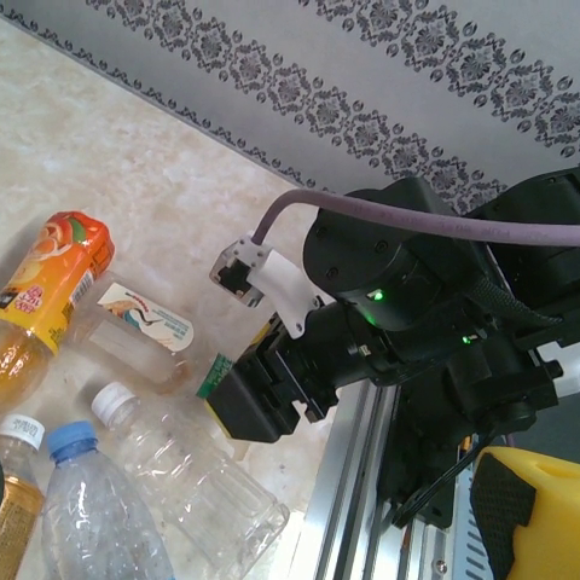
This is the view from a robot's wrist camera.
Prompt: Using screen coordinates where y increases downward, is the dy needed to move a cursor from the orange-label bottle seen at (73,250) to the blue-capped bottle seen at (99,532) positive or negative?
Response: positive

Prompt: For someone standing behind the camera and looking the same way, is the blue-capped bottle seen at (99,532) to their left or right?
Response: left

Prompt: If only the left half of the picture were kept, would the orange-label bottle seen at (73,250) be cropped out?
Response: no

